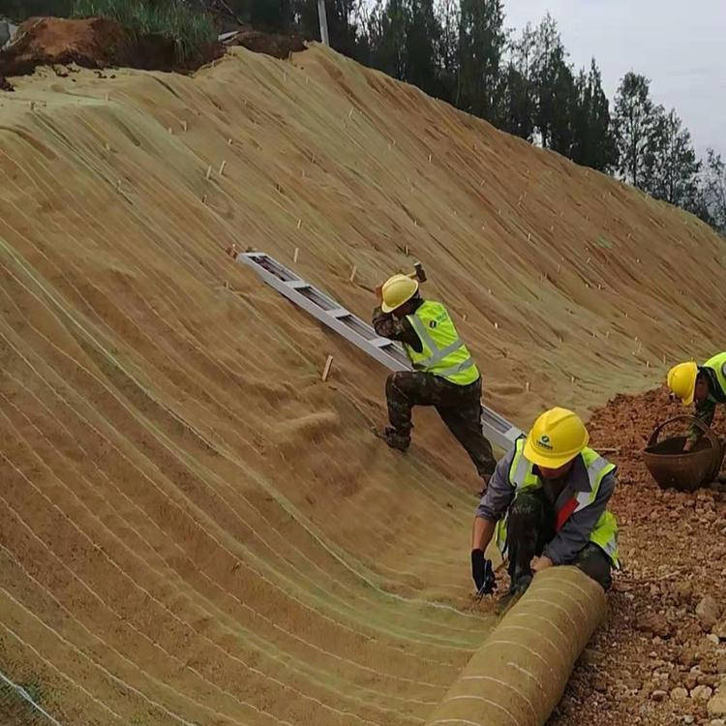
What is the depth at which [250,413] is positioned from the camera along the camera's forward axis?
5.90 metres

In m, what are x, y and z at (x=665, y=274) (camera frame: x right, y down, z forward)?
(6.57, -1.92, 19.02)

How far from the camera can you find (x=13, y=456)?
14.1 feet

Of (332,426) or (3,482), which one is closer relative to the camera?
(3,482)

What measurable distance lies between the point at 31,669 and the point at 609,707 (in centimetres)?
229

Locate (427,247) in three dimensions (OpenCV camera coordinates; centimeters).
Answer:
(89, -160, 1208)

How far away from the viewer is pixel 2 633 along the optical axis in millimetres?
3404

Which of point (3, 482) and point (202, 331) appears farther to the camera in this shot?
point (202, 331)

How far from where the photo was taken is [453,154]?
17.1m

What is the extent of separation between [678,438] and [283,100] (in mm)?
9100

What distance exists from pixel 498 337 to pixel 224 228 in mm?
3863

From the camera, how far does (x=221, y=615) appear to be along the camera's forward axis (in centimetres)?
417

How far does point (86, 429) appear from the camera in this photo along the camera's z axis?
15.5 ft

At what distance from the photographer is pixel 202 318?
6.61m

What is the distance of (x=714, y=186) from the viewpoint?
48.5 metres

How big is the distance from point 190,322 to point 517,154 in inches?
596

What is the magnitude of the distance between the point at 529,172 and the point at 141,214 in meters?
13.5

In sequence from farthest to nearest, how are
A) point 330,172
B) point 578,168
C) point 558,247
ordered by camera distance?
point 578,168 > point 558,247 > point 330,172

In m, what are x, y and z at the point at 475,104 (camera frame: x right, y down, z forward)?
(3.30, -7.57, 25.59)

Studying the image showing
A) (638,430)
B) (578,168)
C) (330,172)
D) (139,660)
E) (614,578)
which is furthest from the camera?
(578,168)

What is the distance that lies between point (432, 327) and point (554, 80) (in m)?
26.0

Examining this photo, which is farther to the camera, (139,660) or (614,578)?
(614,578)

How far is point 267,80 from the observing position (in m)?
13.7
